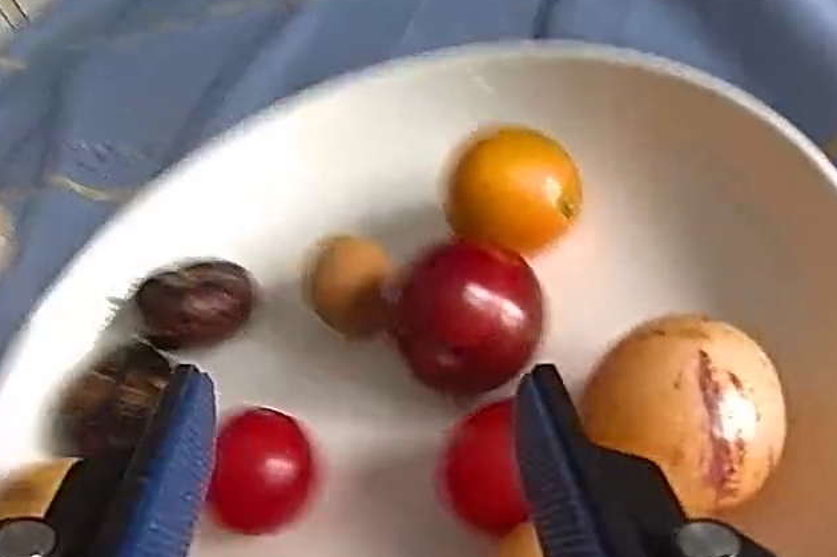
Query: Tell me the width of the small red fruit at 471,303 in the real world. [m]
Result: That'd be about 0.035 metres.
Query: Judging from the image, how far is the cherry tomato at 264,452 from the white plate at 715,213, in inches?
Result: My estimate is 5.1 inches.
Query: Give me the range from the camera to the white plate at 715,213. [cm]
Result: Somewhere near 20.0 centimetres.
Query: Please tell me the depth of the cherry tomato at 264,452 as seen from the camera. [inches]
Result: 7.4 inches, roughly.
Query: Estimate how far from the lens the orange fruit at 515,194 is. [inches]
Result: About 8.3 inches from the camera.
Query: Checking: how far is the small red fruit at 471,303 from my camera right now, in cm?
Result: The small red fruit at 471,303 sits about 18.7 centimetres away.
